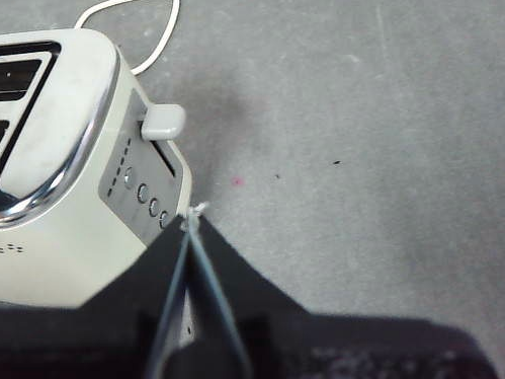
Edge to edge, the button spans 2.9 cm.
